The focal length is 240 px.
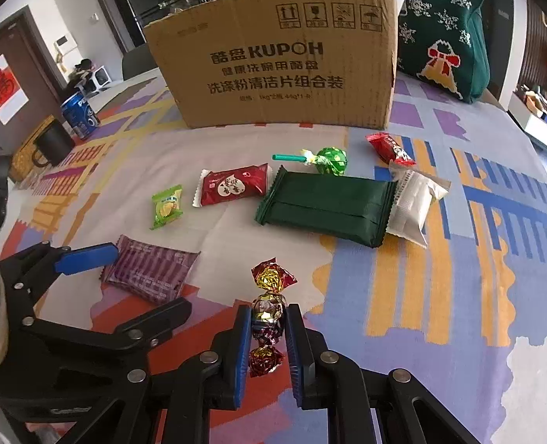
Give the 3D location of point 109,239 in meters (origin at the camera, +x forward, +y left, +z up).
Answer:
(0.197, 0.160, -0.014)

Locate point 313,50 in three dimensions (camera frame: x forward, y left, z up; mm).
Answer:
(164, -34, 146)

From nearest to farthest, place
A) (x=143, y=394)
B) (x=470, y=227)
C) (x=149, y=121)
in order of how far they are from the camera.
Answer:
(x=143, y=394) → (x=470, y=227) → (x=149, y=121)

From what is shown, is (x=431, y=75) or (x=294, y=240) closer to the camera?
(x=294, y=240)

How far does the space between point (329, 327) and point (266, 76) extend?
21.4 centimetres

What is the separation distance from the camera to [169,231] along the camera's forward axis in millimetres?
187

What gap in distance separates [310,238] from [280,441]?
0.426 ft

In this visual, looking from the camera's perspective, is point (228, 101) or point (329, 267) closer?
point (329, 267)

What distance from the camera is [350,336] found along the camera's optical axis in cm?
12.0

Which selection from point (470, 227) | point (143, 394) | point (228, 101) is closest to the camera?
point (143, 394)

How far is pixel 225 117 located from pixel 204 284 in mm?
189

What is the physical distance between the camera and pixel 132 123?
360mm

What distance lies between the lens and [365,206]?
14.4 centimetres

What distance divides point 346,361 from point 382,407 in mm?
22

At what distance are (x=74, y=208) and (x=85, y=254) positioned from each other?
17.6 cm

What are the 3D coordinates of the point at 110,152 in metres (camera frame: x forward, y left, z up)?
(0.310, 0.258, 0.119)

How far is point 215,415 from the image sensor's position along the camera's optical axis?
0.338 ft

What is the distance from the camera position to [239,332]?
90 millimetres

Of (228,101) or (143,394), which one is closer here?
(143,394)

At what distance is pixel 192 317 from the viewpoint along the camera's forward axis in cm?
14.2

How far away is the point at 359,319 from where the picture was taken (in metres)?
0.125

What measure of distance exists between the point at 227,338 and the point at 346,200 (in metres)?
0.109

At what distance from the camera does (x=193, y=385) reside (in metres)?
0.057
